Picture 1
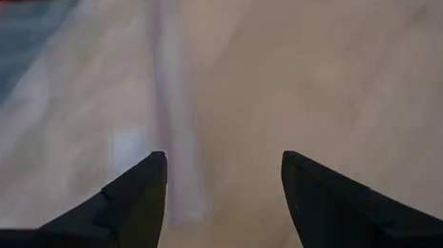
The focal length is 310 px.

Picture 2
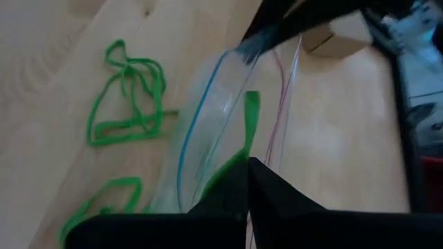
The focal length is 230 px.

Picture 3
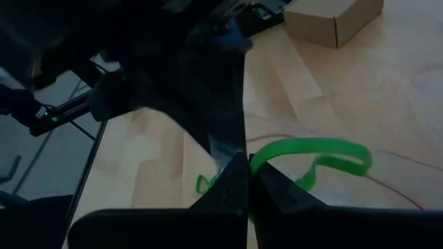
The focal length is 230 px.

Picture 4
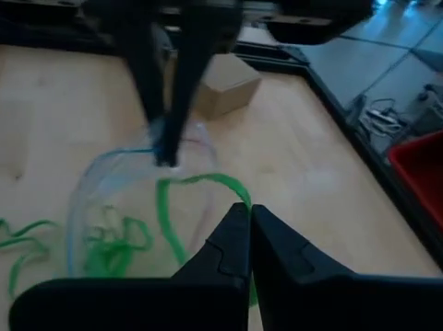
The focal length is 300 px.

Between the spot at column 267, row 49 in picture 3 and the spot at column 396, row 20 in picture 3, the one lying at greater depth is the spot at column 267, row 49 in picture 3.
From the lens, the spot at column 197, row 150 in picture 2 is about 22.3 centimeters away.
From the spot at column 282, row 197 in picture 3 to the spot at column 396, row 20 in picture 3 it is 39.1 centimeters.
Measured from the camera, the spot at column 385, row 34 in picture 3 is 31.5 centimeters away.
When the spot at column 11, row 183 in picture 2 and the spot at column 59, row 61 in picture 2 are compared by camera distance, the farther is the spot at column 59, row 61 in picture 2.
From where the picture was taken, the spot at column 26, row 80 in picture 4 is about 38.4 centimeters away.
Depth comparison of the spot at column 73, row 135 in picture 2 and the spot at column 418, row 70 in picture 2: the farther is the spot at column 418, row 70 in picture 2.
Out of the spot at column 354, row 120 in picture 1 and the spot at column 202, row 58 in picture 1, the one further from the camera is the spot at column 202, row 58 in picture 1.
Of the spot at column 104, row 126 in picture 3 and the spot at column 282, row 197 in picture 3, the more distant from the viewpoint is the spot at column 104, row 126 in picture 3.
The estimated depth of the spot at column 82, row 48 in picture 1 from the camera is 21.2 centimeters.
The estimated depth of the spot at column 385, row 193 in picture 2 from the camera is 35.1 centimeters.
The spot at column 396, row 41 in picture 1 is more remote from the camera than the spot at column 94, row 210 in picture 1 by 10.6 centimeters.
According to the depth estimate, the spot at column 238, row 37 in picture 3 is 12.6 centimeters from the camera.
